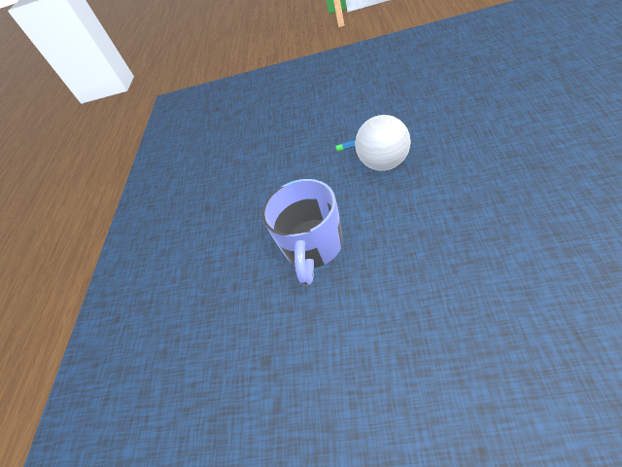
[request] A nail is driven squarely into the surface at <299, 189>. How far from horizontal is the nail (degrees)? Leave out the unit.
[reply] 2
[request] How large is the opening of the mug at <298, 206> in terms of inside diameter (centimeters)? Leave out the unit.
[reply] 7.0
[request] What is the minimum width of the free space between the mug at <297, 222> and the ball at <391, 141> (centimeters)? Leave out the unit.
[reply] 7.3
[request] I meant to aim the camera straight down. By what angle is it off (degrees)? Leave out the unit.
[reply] 41
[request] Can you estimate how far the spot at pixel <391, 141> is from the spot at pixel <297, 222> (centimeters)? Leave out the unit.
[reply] 13.7
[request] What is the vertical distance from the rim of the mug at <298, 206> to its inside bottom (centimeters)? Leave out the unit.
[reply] 5.9
